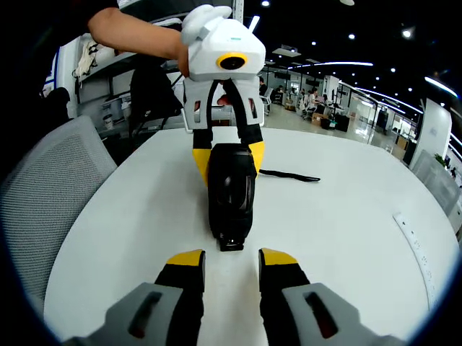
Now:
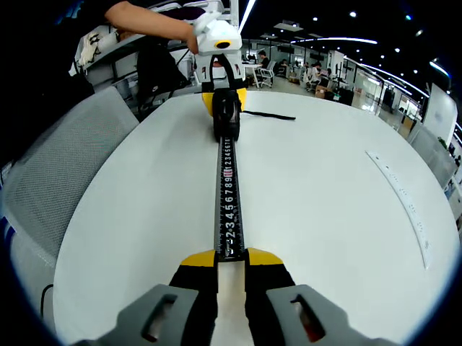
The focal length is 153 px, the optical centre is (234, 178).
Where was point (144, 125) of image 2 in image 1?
[121, 172]
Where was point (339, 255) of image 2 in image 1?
out of view
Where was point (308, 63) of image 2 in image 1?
[304, 90]
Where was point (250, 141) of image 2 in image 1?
[267, 231]
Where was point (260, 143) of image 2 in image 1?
[280, 233]
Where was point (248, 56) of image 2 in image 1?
hidden
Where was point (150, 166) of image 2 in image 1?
[121, 265]
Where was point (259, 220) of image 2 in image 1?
out of view
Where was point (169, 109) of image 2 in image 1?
[154, 150]
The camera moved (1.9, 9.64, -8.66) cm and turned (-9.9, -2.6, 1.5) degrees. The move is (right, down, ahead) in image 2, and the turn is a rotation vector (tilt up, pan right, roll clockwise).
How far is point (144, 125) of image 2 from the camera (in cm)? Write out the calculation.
In image 1: (121, 172)
Lens distortion: too large to triangulate
Depth by eye: about 35.1 cm
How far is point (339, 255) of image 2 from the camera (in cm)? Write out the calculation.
In image 1: out of view, so can't triangulate
Depth by eye: about 11.7 cm
